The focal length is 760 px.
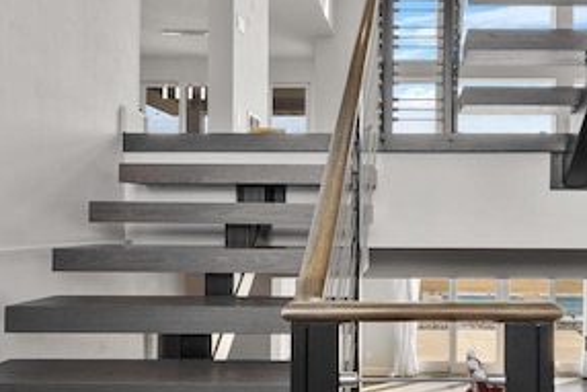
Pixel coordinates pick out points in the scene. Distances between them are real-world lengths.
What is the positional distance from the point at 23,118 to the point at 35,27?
37 cm

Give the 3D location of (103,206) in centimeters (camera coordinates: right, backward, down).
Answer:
(-78, -334, 5)

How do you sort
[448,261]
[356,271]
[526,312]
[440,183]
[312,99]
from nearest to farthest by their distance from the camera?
[526,312] < [356,271] < [440,183] < [448,261] < [312,99]

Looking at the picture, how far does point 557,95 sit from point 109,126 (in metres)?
2.06

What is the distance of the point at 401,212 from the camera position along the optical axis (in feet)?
12.0

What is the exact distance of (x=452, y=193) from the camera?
143 inches

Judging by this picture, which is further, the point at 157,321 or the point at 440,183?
the point at 440,183

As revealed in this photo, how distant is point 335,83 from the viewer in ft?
33.0

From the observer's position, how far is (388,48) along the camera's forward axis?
3814mm

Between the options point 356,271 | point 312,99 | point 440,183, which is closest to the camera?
point 356,271

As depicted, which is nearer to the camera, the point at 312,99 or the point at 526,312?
the point at 526,312

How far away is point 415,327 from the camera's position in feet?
38.4

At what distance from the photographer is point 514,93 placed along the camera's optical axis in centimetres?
330

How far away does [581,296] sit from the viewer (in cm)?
1172

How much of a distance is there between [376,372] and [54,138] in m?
9.45

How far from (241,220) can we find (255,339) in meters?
2.92

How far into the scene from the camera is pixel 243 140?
3.63 m

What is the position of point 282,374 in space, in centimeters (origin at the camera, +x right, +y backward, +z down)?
(-3, -225, 53)

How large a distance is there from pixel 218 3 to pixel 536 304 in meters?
4.17

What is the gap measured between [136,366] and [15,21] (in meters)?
1.32

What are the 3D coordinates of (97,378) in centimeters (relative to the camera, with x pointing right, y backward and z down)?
(-56, -231, 53)

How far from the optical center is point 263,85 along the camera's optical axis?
20.7ft

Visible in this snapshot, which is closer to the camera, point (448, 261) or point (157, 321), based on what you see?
point (157, 321)
